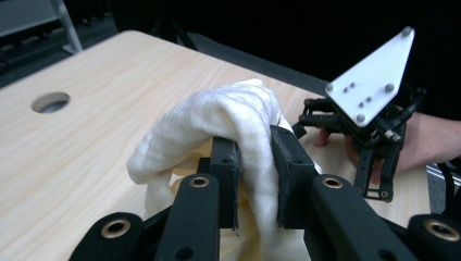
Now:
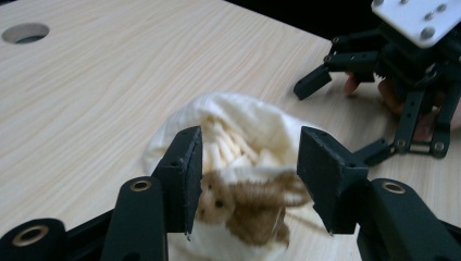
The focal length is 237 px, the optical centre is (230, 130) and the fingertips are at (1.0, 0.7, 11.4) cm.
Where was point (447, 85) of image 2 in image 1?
[388, 145]
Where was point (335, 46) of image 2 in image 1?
[307, 106]
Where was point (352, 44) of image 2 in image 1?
[320, 106]
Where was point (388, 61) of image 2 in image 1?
[346, 124]
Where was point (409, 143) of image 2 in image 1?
[364, 190]
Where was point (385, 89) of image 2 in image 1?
[348, 142]
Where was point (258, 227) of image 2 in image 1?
out of view
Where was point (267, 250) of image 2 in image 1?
out of view
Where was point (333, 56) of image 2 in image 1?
[306, 115]
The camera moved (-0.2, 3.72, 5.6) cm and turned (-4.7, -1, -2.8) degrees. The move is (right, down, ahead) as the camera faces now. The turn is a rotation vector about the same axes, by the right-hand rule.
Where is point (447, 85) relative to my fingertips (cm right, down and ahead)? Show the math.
Same point in image 1: (388, 145)
Lens distortion: small
Corrected for the turn = (388, 145) rotated by (4.7, 1, 2.8) degrees = (393, 133)
Shift in x = 393 - 447 = -54 px
Pixels from centre = 393 - 230 = 163 px
Depth = (focal length × move right - pixels from centre × move ahead) / shift = (237 × (-0.2) - 163 × 5.6) / (-54) = (-47.4 - 912.8) / (-54) = -960.2 / (-54) = 17.8 cm
Right of the camera ≈ 16.5 cm
Down from the camera ≈ -3.4 cm
From the fingertips = (right, down, depth) - fingertips = (16.5, -3.4, 17.8) - (1.0, 0.7, 11.4) = (15.5, -4.1, 6.4) cm
Between the fingers? no
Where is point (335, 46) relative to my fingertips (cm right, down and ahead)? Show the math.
Same point in image 1: (307, 106)
Lens distortion: small
Corrected for the turn = (307, 106) rotated by (4.7, 1, 2.8) degrees = (314, 90)
Shift in y = 90 - 46 = 44 px
Pixels from centre = 90 - 130 = -40 px
Depth = (focal length × move down - pixels from centre × move ahead) / shift = (237 × 3.72 - (-40) × 5.6) / 44 = (881.64 - (-224)) / 44 = 1105.64 / 44 = 25.1 cm
Right of the camera ≈ 11.2 cm
Down from the camera ≈ -9.1 cm
From the fingertips = (right, down, depth) - fingertips = (11.2, -9.1, 25.1) - (1.0, 0.7, 11.4) = (10.2, -9.8, 13.7) cm
Between the fingers? no
